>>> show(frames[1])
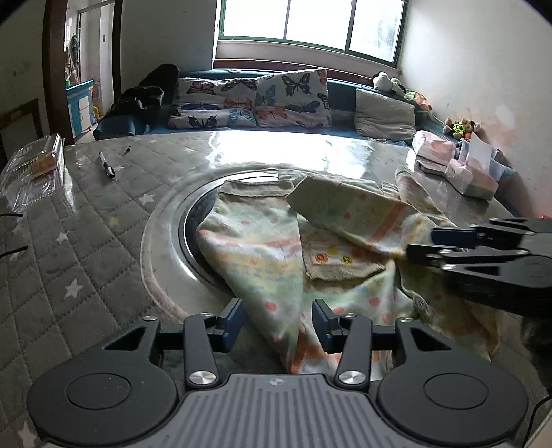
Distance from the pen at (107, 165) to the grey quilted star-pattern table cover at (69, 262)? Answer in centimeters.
approx 22.6 cm
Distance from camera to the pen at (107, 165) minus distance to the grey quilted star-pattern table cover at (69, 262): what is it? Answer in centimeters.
The gap is 14.8 cm.
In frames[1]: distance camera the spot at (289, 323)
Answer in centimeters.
I'd say 18.3 cm.
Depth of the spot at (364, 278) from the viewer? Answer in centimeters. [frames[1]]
The depth is 24.5 cm.
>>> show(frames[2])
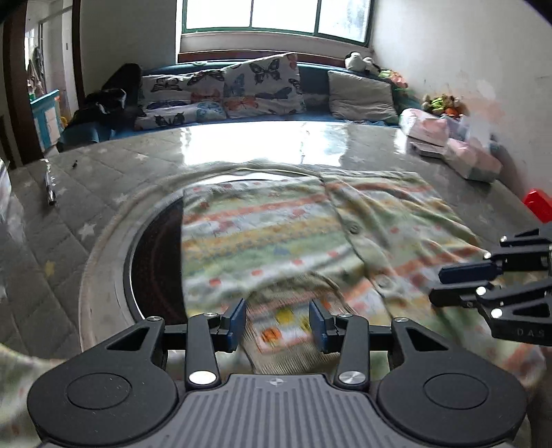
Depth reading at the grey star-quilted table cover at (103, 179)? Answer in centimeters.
29.3 cm or so.
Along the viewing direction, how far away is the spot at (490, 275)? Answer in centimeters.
Looks like 15.6 cm.
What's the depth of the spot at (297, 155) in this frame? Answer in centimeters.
It's 36.6 cm away.
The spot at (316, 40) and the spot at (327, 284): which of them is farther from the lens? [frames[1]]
The spot at (316, 40) is more distant.
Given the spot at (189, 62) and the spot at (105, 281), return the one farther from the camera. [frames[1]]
The spot at (189, 62) is farther.
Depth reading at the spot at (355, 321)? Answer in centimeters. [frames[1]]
Roughly 9.8 cm from the viewpoint.
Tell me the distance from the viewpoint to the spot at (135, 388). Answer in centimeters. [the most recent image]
Its depth is about 5.0 cm.
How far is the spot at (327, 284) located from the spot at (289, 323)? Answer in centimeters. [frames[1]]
Looks like 7.1 cm.
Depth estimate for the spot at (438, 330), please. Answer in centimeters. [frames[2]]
Close to 16.4 cm.
